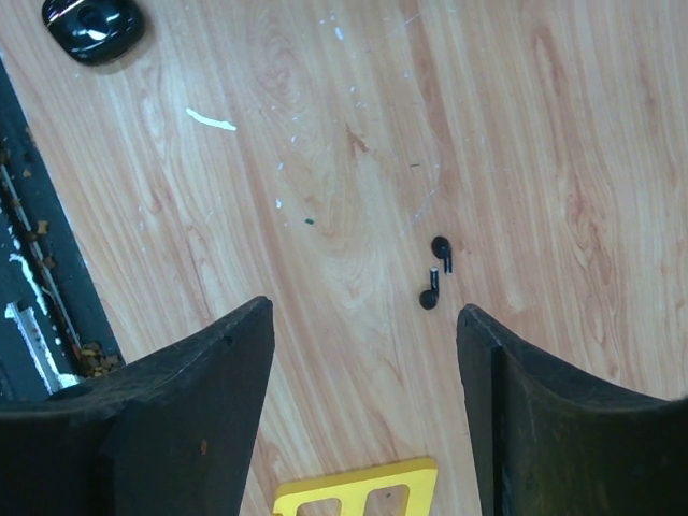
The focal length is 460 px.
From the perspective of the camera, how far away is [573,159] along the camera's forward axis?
0.350 metres

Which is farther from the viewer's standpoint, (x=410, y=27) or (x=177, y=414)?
(x=410, y=27)

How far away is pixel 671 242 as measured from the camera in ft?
1.210

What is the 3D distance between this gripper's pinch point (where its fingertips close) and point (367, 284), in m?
0.201

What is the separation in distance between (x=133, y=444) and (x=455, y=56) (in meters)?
0.333

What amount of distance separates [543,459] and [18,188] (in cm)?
37.6

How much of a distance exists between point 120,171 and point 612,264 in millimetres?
382

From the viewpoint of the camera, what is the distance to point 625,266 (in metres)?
0.368

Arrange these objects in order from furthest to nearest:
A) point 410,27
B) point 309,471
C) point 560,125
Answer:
point 309,471
point 560,125
point 410,27

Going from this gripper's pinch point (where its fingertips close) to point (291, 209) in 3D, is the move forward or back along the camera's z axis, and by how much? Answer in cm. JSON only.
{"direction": "forward", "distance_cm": 18.7}

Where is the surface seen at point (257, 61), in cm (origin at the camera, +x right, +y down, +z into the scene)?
(-5.8, -13.4, 31.9)

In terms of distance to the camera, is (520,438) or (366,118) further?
(366,118)

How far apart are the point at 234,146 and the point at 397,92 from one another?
0.121 meters

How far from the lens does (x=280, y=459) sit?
36.6cm

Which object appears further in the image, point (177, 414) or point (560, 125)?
point (560, 125)

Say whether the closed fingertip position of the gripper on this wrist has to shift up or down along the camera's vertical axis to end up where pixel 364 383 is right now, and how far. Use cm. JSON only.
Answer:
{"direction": "down", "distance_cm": 8.1}

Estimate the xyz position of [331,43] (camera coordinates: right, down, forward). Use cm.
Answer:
(-0.8, -14.9, 32.1)

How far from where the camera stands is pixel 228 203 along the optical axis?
1.089 feet

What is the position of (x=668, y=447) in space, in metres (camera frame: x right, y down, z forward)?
(0.031, 0.018, 0.041)

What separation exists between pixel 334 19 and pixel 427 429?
1.048 feet

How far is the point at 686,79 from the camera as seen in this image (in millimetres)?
347

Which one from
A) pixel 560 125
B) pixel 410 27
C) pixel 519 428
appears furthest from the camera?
pixel 560 125

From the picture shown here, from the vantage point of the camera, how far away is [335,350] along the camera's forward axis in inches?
14.03

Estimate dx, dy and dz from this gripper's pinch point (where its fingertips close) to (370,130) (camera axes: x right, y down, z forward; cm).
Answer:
(1.3, -10.9, 18.3)

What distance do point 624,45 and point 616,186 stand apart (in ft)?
0.358

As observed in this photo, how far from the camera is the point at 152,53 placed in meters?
0.312

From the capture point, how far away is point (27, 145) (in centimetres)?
33.3
